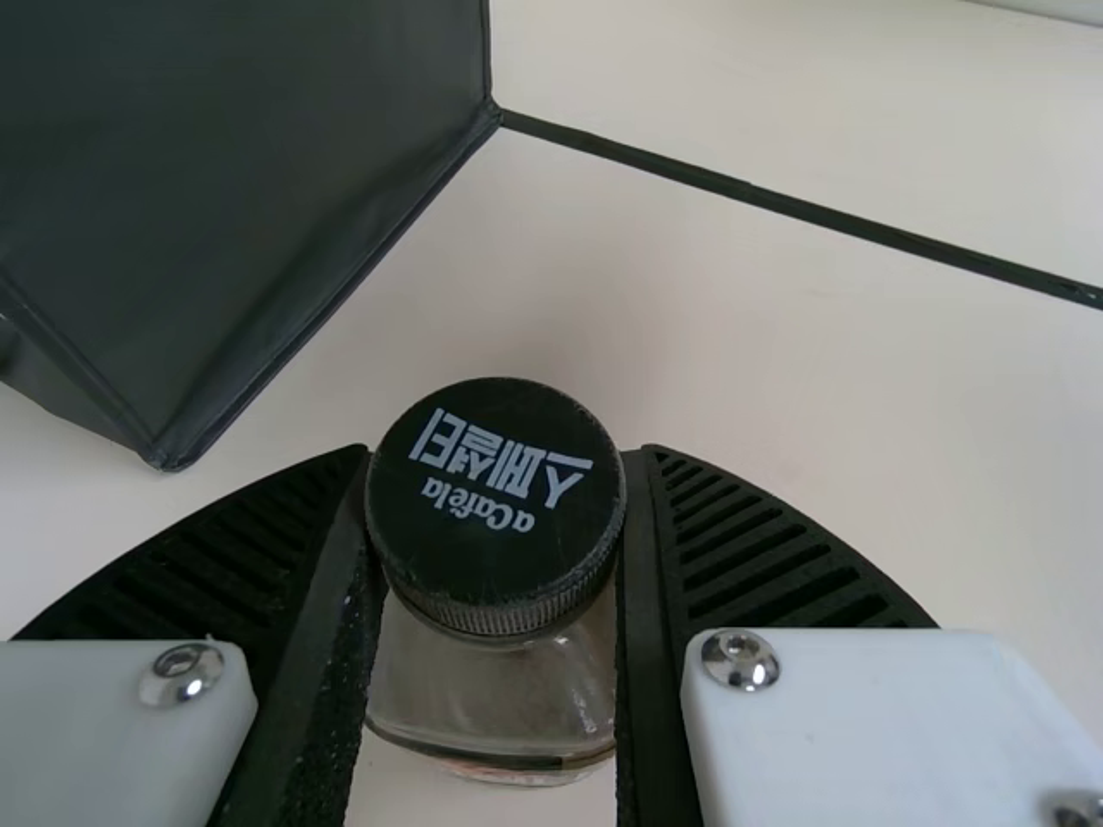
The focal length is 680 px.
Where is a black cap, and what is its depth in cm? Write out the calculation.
Position in the image: (495, 481)
Opposite edges: (367, 508), (624, 508)
Span in pixels = 624 - 367 = 257 px
Real span ~ 3.9 cm
Distance = focal length * real span / span in pixels = 680 * 3.9 / 257 = 10.3 cm
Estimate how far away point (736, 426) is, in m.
0.30
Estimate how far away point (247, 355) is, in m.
0.30
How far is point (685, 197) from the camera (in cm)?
38.8
